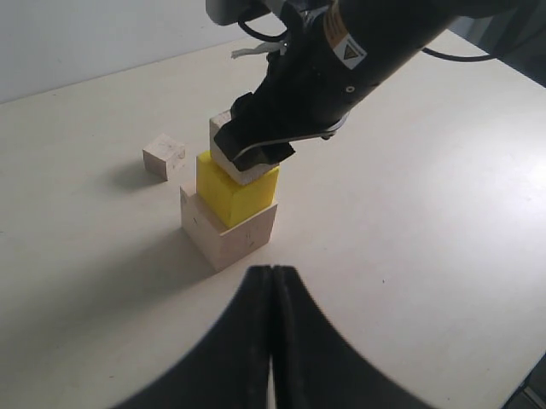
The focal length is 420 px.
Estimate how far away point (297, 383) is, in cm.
6.4
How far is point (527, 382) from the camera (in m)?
0.45
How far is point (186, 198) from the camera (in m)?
0.47
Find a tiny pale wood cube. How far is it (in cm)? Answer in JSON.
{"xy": [164, 155], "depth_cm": 54.9}
